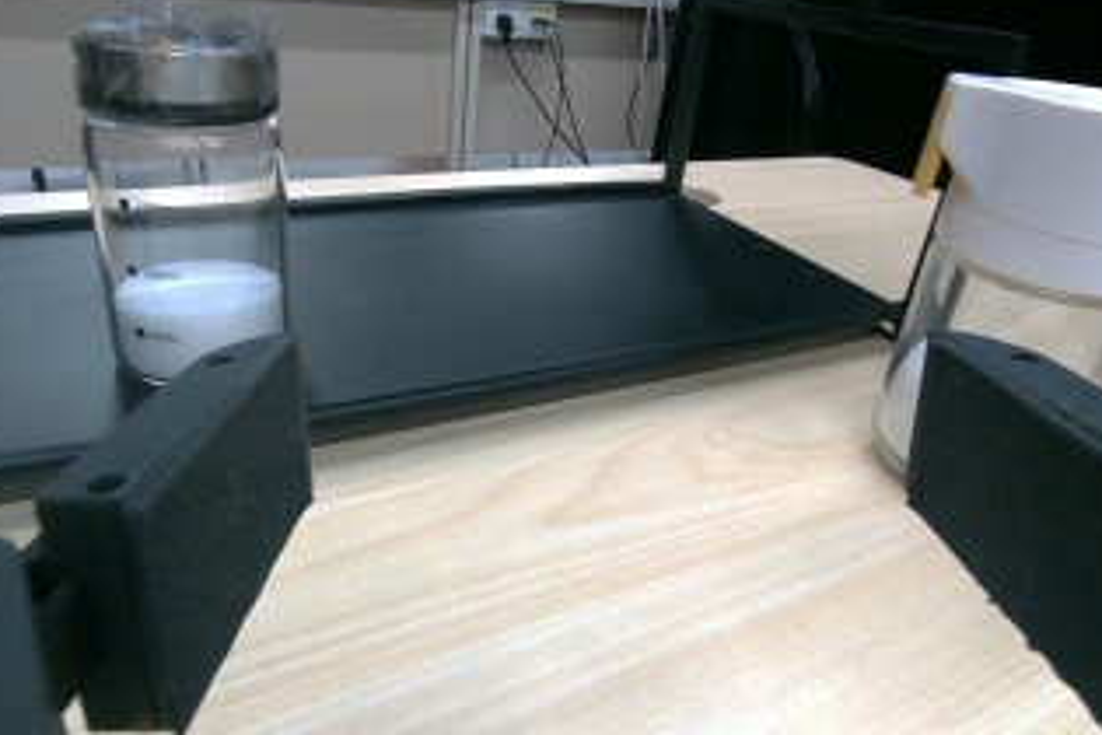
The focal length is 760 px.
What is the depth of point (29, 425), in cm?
22.2
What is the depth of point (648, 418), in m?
0.28
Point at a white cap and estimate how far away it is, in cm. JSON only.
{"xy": [1086, 166], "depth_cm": 19.2}
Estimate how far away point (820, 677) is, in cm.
18.3
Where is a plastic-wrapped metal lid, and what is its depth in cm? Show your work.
Position in the image: (166, 71)
Opposite edges: (173, 22), (173, 124)
Span in pixels = 124 − 22 = 102 px
Physical span ≈ 2.7 cm
Depth = focal length × physical span ÷ span in pixels = 760 × 2.7 ÷ 102 = 20.1 cm
